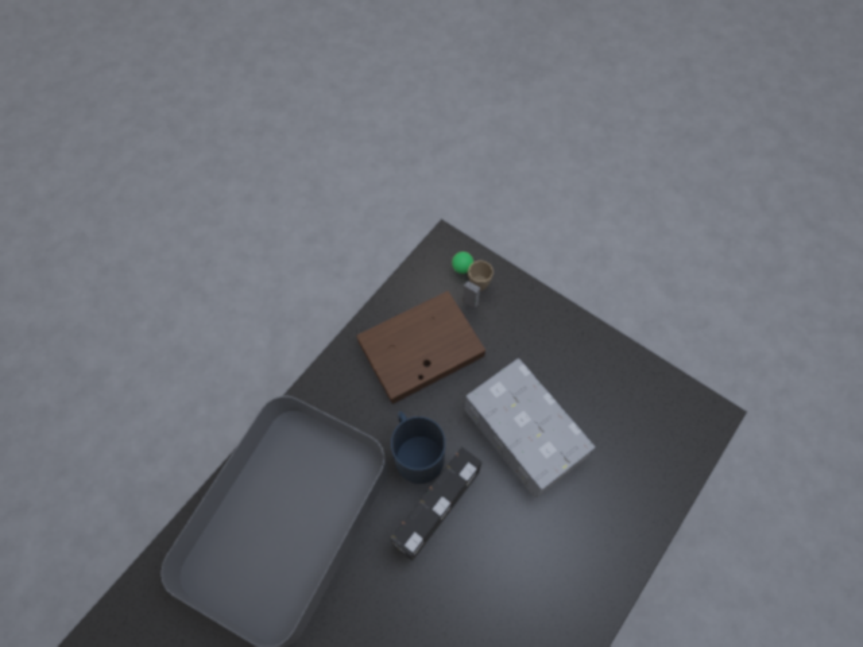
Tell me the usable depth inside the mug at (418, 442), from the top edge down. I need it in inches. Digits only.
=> 4.4
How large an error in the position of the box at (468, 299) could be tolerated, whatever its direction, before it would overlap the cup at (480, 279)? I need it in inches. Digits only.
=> 0.7
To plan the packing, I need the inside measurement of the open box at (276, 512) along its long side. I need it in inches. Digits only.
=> 13.9
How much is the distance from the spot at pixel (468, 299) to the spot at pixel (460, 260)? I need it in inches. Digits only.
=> 3.2
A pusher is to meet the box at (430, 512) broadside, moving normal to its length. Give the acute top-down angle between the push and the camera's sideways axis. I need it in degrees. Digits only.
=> 39
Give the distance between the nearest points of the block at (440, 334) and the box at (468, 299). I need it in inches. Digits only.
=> 0.8
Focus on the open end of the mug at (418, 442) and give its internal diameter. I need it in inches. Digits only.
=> 3.4
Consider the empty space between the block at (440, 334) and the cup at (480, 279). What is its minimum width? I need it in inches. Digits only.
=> 1.9
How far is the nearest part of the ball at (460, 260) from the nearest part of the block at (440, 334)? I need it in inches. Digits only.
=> 2.1
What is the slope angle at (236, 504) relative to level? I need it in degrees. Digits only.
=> 0
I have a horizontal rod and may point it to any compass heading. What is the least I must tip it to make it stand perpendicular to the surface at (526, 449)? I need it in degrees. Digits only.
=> 90
